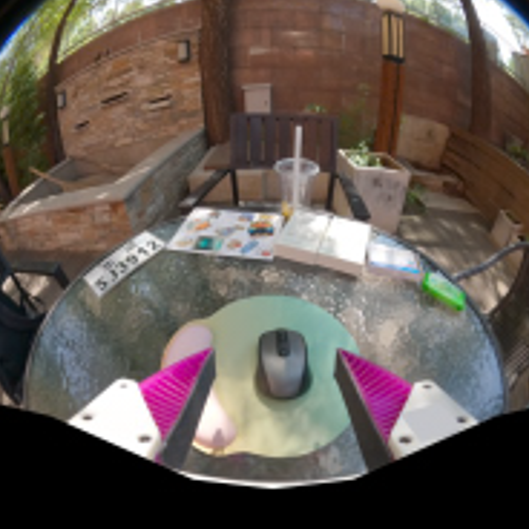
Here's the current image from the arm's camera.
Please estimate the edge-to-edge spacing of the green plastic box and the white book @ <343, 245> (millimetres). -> roughly 109 mm
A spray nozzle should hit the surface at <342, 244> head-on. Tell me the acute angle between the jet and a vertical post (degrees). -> roughly 1 degree
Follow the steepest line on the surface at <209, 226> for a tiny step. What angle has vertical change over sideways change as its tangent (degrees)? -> roughly 2 degrees
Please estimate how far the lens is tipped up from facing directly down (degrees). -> roughly 48 degrees
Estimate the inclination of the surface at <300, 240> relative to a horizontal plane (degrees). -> roughly 3 degrees
